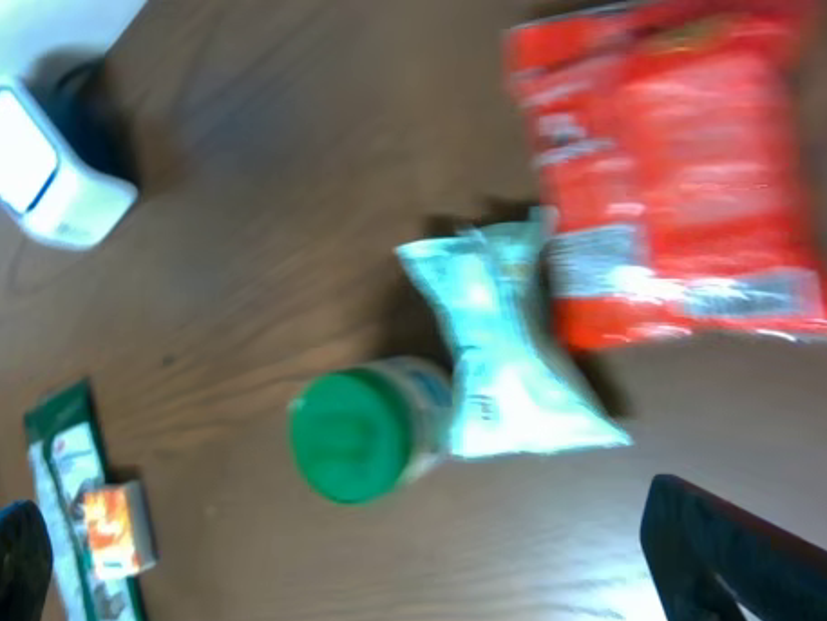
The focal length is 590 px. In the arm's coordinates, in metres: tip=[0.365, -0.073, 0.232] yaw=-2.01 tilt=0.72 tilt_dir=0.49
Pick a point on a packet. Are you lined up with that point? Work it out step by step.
Packet: pixel (527, 410)
Spot straight below the gripper: (614, 385)
Gap right in the image ≈ -0.034 m
Gap up in the image ≈ -0.013 m
Image right, in the arm's axes = (cos(yaw), sin(yaw)) = (cos(-2.01), sin(-2.01)) = (-0.425, -0.905)
Image up, in the arm's axes = (-sin(yaw), cos(yaw)) = (0.905, -0.425)
Move = gap right × image right + gap up × image up = -0.034 × (-0.425, -0.905) + (-0.013) × (0.905, -0.425) = (0.003, 0.036) m
New position = tip + move = (0.365, -0.073) + (0.003, 0.036) = (0.368, -0.037) m
Length of the move = √(0.003² + 0.036²) = 0.036 m
Lined up (within 0.02 m)? 0.036 ≥ 0.02, so no
